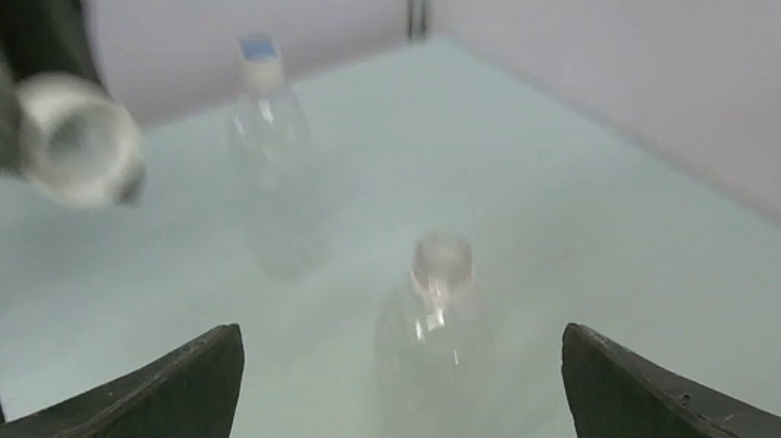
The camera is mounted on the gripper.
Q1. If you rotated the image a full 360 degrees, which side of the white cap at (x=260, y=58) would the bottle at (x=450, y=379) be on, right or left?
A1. right

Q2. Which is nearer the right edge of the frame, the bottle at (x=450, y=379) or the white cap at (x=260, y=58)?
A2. the bottle

